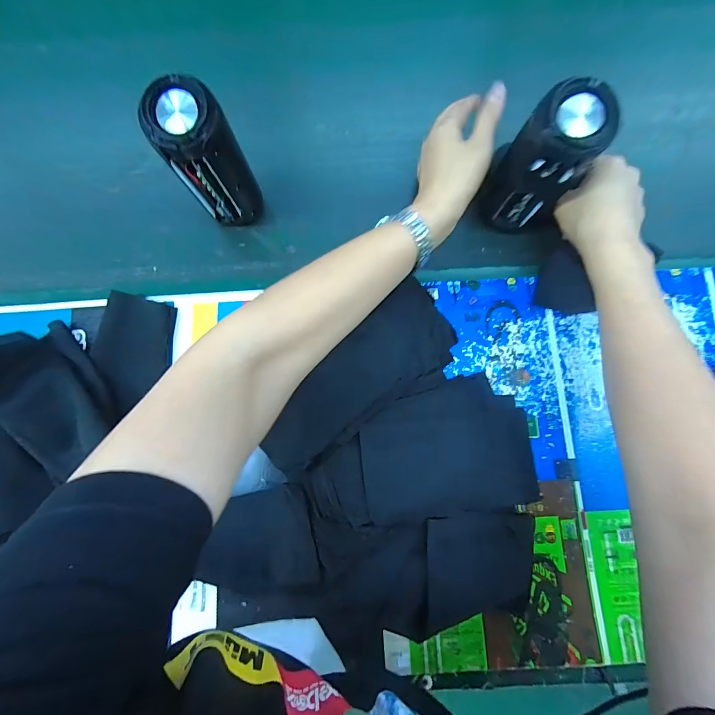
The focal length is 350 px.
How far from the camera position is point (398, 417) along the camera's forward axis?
326 mm

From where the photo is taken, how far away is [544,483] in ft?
1.120

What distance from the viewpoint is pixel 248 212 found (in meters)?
0.379

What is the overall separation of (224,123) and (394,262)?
7.22 inches

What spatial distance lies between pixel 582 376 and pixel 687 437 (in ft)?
0.450

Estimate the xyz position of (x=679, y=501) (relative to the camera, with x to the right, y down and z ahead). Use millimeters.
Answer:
(208, 92, 224)

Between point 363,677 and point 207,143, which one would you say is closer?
point 207,143

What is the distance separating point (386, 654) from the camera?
0.314 metres

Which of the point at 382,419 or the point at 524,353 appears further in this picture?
the point at 524,353

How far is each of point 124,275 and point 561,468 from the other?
507mm

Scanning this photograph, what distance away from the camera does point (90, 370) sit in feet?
1.137

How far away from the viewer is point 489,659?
313 mm

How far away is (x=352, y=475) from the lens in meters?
0.313

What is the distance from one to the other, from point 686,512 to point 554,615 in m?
0.172

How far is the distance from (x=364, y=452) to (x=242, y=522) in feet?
0.455

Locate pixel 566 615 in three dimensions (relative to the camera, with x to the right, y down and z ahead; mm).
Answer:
(192, 237, 318)

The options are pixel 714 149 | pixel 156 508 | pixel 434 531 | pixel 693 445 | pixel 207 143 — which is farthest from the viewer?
pixel 714 149

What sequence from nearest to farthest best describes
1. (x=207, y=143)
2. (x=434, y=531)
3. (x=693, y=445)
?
1. (x=693, y=445)
2. (x=207, y=143)
3. (x=434, y=531)

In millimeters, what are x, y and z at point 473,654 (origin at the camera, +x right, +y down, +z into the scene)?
(105, 268, 314)

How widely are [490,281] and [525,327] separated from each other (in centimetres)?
6.2

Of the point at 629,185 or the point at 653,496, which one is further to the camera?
the point at 629,185

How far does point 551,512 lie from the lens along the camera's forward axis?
336 millimetres

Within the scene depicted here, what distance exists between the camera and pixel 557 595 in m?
0.322
